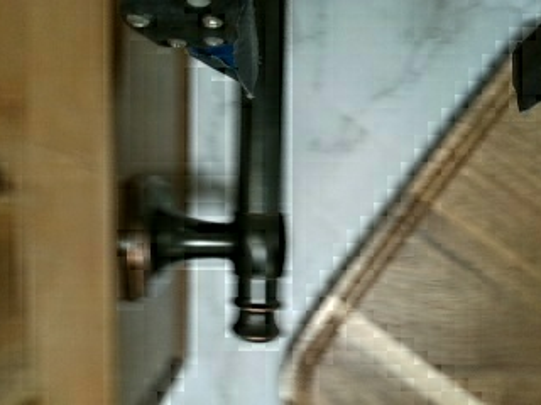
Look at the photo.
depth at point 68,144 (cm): 18
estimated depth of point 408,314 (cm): 29
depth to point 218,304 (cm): 31
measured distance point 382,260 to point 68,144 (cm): 18
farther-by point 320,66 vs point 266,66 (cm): 8
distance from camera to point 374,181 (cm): 29
